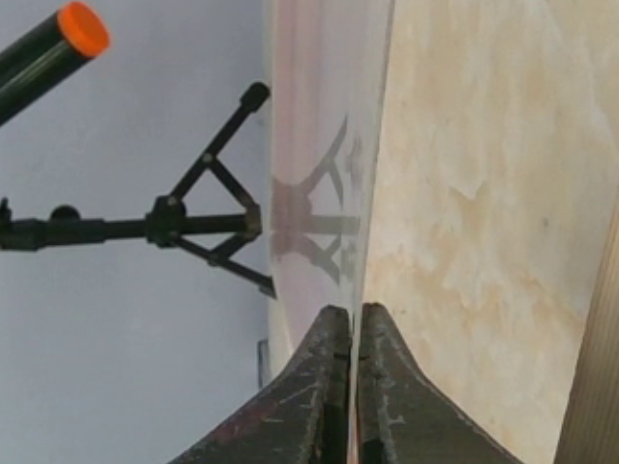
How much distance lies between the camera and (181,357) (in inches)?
30.93

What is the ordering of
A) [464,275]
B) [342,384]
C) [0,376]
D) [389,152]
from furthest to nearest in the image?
[0,376], [389,152], [464,275], [342,384]

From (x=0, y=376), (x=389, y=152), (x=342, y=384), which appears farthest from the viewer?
(x=0, y=376)

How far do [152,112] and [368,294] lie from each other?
431 mm

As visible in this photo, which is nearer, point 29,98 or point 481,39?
point 481,39

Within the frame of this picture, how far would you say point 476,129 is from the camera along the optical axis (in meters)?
0.19

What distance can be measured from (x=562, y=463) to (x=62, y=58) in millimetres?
428

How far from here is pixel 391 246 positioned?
0.915 feet

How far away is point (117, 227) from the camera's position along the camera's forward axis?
1.943ft

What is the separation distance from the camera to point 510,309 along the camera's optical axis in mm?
179

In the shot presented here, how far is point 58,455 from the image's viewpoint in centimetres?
80.3

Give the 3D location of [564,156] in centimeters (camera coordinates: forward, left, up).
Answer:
(14.7, -4.7, 1.4)

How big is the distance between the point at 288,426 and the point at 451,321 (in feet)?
0.45

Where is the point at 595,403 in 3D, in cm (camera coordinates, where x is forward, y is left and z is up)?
(9.9, -3.5, -2.1)

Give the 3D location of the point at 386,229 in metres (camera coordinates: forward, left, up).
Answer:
(0.286, -0.027, 0.001)

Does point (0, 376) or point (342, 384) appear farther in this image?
point (0, 376)

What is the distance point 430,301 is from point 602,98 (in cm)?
11.5

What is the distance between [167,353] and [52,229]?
0.23 m

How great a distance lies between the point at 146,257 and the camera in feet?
2.45

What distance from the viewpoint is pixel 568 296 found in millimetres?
150

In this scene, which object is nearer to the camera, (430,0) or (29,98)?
(430,0)

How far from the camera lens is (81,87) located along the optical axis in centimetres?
68.5

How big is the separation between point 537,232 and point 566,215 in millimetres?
13
